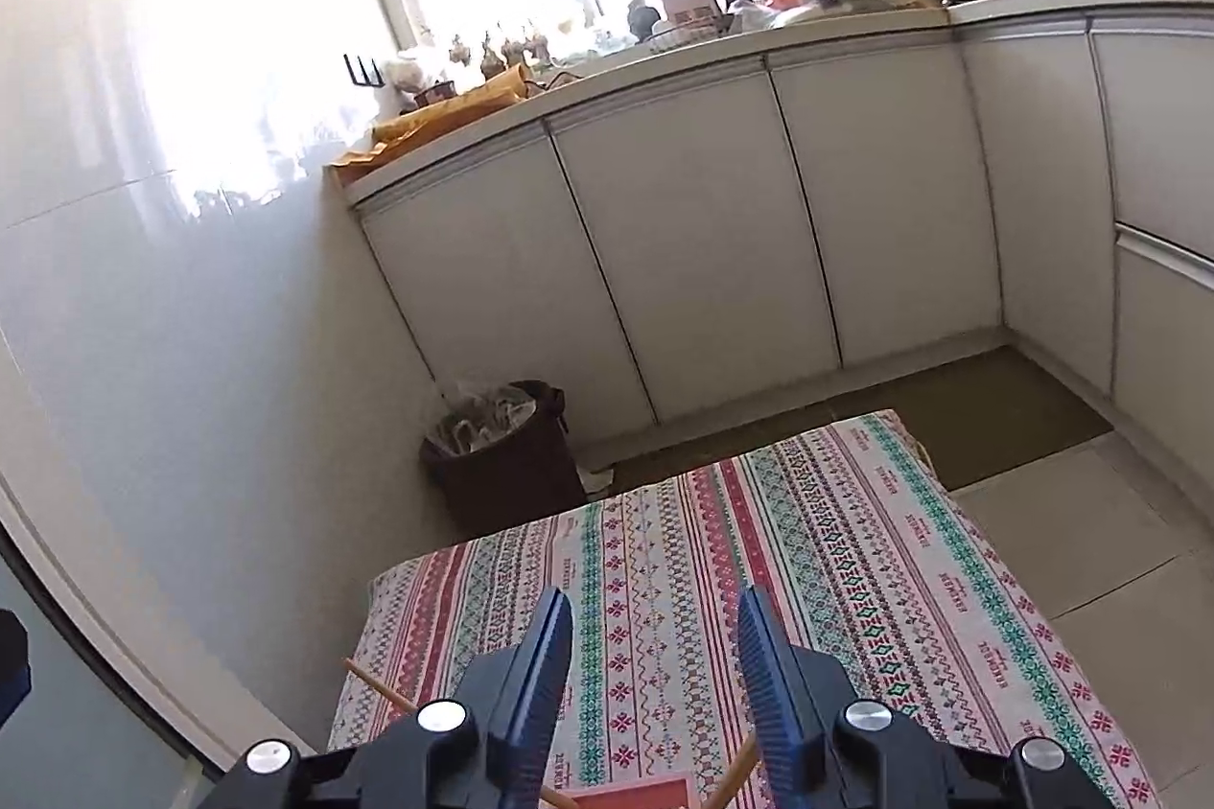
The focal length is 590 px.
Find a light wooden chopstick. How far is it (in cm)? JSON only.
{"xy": [561, 801], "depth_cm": 25.5}
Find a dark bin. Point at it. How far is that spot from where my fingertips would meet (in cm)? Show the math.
Where the fingertips would meet: at (660, 625), depth ≈ 12.9 cm
Dark bin: at (524, 477), depth ≈ 97.5 cm
Forward = object depth − fingertip depth = 97.5 − 12.9 = 84.6 cm
Right of the fingertips ≈ -22.1 cm
Down from the fingertips ≈ -1.0 cm
Straight-line distance = √(forward² + right² + down²) = √(84.6² + (-22.1)² + (-1.0)²) = 87.4 cm
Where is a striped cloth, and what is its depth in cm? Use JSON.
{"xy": [881, 577], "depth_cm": 43.2}
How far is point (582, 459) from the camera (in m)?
1.260
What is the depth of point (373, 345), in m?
0.936
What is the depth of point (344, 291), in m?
0.874
